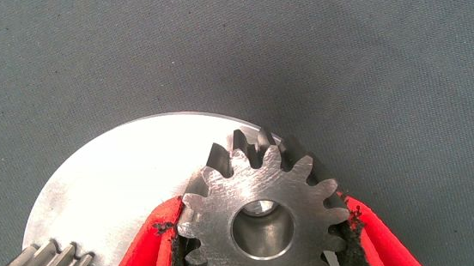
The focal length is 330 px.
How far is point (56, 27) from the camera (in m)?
0.119
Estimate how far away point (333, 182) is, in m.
0.076
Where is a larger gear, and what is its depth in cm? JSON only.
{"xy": [259, 220], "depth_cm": 8.8}
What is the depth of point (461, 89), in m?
0.125
